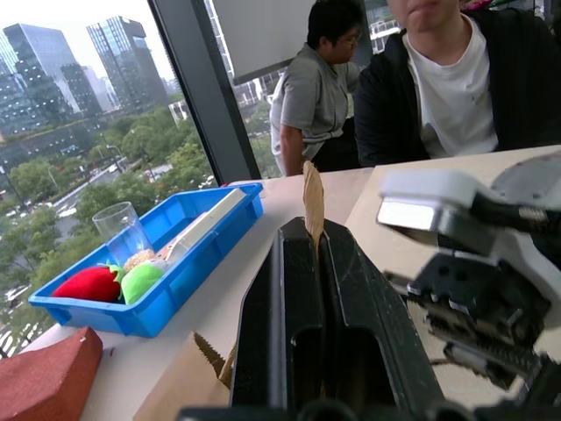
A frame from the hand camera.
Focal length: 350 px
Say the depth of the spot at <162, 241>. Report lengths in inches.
about 25.6 inches
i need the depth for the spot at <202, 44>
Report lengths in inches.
about 45.7 inches
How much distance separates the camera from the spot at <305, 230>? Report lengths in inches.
about 3.3 inches
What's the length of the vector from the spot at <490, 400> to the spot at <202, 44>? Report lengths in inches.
about 48.4 inches
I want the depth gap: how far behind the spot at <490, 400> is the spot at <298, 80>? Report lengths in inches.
about 39.3 inches
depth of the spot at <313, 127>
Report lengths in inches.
about 52.6 inches
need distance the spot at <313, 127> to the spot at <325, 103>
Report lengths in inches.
about 4.0 inches
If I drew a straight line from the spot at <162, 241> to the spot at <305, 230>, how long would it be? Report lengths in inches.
about 24.0 inches
